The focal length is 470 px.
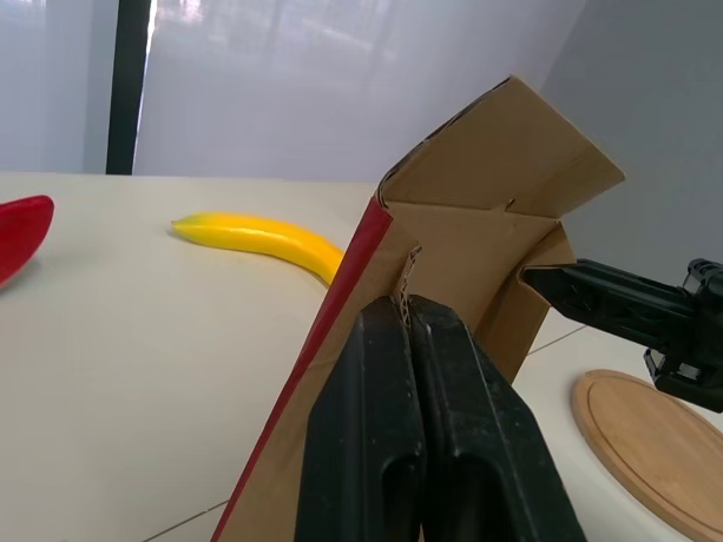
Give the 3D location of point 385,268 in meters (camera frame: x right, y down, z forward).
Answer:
(0.005, 0.000, 0.090)

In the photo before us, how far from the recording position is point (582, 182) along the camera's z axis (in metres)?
0.17

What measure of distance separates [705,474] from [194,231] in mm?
524

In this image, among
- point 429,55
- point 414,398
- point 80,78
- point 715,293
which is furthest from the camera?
point 429,55

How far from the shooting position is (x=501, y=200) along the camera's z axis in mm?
146

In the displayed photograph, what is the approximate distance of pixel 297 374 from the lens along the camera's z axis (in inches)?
4.16

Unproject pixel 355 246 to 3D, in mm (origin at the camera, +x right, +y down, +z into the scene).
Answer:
(-1, -5, 93)

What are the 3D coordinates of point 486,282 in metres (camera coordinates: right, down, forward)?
(0.058, 0.005, 0.219)

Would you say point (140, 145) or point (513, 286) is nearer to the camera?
point (513, 286)

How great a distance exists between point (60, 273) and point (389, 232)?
365mm

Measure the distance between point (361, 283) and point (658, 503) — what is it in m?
0.41

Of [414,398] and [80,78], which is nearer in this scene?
[414,398]

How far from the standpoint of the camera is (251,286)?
0.44 meters

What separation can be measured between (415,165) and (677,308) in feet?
0.65

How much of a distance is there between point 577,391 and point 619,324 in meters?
0.27

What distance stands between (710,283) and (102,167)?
2.431 ft

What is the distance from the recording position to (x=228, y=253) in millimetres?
466

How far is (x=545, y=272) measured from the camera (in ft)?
0.76

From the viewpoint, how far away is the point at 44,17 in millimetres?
555

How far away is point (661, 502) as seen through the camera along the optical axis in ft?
1.22

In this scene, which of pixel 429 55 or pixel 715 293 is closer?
pixel 715 293

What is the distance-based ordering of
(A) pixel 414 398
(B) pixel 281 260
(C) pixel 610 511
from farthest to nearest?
(B) pixel 281 260, (C) pixel 610 511, (A) pixel 414 398

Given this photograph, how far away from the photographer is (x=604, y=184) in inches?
7.27
